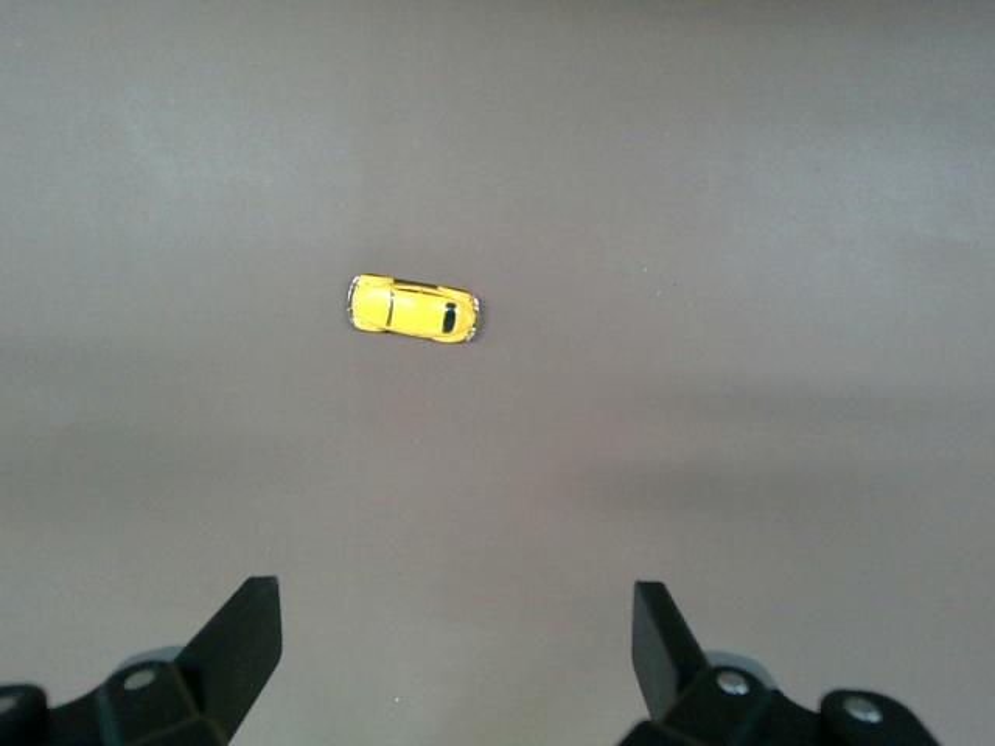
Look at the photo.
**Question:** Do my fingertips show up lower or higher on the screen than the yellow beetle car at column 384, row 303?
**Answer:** lower

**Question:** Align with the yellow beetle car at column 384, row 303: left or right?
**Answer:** left

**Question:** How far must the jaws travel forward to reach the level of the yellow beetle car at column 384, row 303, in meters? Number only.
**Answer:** 0.348

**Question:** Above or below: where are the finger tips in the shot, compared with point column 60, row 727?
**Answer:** above

